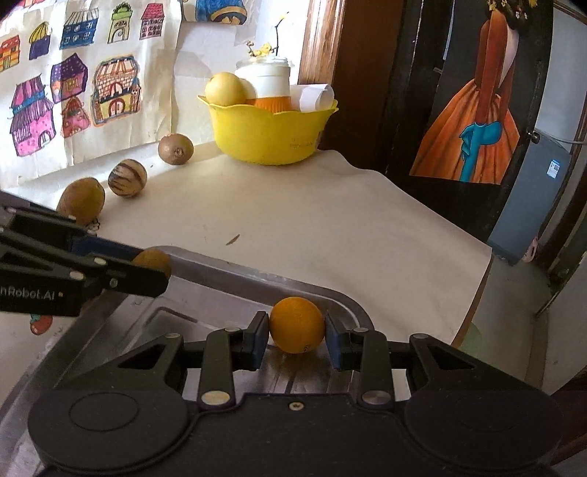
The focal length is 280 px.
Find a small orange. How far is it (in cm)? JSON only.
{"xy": [296, 321], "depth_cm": 13.9}
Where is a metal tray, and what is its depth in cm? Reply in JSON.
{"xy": [208, 295], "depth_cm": 20.1}
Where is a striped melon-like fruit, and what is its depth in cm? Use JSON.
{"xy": [127, 179], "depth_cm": 27.4}
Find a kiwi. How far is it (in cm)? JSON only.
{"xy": [176, 148], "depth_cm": 35.6}
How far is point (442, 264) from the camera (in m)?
0.272
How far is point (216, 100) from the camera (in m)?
0.310
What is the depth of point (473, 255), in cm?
29.4
